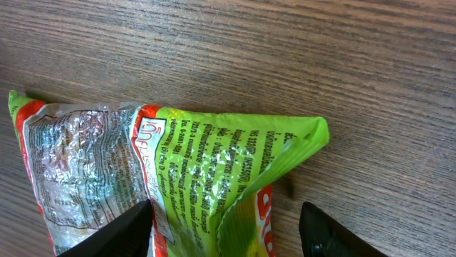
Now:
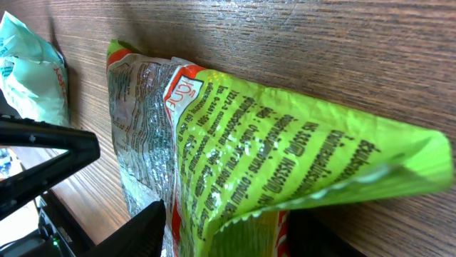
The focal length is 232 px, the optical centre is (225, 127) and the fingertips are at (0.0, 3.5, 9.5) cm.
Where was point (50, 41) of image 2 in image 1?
out of view
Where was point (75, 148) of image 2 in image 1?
out of view
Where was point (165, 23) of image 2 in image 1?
[82, 64]
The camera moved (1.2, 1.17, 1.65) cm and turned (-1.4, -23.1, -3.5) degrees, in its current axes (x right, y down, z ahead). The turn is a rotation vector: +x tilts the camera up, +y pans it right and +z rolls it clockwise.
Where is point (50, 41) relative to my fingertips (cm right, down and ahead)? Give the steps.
In image 1: out of view, so can't triangulate
Estimated depth ≈ 22.2 cm
Right of the camera ≈ -17.0 cm
Down from the camera ≈ -8.3 cm
Offset = (right, down, depth) - fingertips = (-17.0, -8.3, 22.2) - (0.0, 3.5, 9.5) = (-17.0, -11.8, 12.7) cm
Between the fingers? no
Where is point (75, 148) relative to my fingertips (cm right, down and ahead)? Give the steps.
In image 1: out of view, so can't triangulate
Estimated depth ≈ 13.4 cm
Right of the camera = (x - centre x) × depth / focal length = (75 - 225) × 13.4 / 232 = -8.7 cm
Down from the camera = (y - centre y) × depth / focal length = (148 - 127) × 13.4 / 232 = 1.2 cm
Offset = (right, down, depth) - fingertips = (-8.7, 1.2, 13.4) - (0.0, 3.5, 9.5) = (-8.7, -2.3, 3.9) cm
Between the fingers? no
